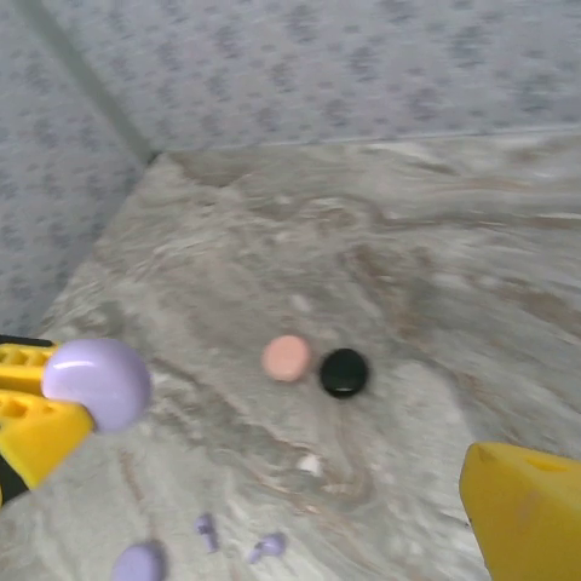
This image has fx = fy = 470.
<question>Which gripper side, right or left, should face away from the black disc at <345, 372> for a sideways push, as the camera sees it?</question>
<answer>left</answer>
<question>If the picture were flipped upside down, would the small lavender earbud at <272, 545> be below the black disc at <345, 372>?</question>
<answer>no</answer>
